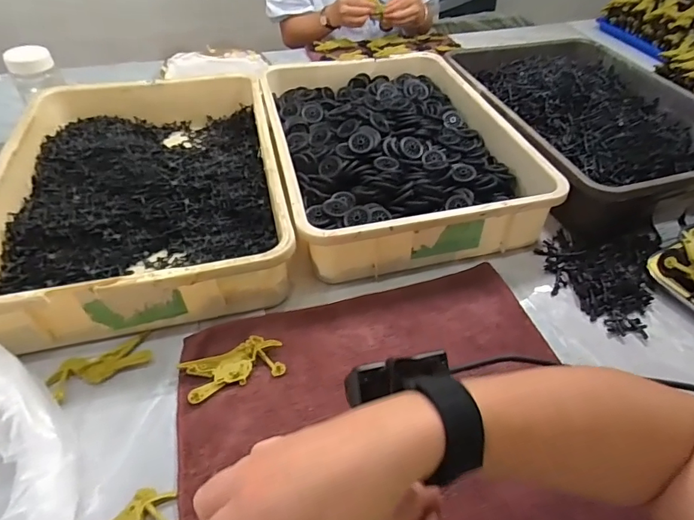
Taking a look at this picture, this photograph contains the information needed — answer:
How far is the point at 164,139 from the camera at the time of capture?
867 mm

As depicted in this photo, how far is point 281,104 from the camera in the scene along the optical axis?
2.709ft

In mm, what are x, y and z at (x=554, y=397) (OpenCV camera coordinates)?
(115, 76, 248)

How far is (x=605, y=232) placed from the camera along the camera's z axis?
61.9cm

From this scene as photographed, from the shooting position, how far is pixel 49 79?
2.749 ft

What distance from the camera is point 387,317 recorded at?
57.5 cm

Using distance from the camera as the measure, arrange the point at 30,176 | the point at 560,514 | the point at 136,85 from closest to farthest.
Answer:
the point at 560,514, the point at 30,176, the point at 136,85

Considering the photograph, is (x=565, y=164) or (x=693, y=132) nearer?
(x=565, y=164)

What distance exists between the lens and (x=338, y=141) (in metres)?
0.72

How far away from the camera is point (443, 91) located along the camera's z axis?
876 mm

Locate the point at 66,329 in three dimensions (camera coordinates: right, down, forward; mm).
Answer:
(-300, 75, 531)

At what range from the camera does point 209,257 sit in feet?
2.09

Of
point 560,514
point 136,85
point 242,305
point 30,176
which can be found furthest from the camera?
point 136,85

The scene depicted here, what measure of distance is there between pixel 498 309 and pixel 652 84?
0.61 meters

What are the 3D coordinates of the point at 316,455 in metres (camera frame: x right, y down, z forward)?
(-0.015, 0.098, 0.235)

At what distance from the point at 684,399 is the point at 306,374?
1.116 ft

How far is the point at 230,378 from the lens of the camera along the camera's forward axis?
1.636 feet

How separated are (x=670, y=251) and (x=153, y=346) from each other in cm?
64.5

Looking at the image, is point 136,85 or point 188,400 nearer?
point 188,400

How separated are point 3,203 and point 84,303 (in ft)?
0.77

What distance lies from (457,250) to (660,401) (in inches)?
13.70

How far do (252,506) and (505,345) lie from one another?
36.6cm

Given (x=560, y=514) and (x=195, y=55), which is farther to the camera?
(x=195, y=55)
